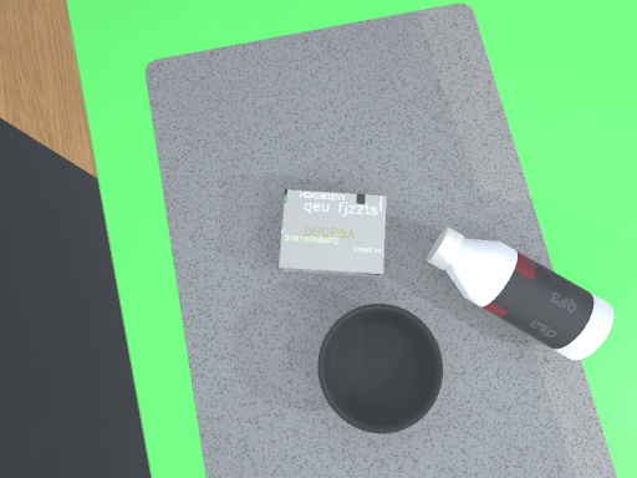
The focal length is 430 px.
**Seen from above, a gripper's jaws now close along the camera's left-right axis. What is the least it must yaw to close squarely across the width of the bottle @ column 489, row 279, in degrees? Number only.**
60

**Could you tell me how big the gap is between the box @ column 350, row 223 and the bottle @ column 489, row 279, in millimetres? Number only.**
33

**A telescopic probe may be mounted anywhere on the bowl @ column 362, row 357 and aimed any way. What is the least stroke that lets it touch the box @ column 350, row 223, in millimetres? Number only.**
22

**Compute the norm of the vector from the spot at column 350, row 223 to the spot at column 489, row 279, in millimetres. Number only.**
107

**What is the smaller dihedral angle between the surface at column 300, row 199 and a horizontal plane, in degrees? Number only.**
0

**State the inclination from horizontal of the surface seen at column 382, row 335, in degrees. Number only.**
0

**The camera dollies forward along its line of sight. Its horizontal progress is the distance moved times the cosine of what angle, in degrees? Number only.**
80

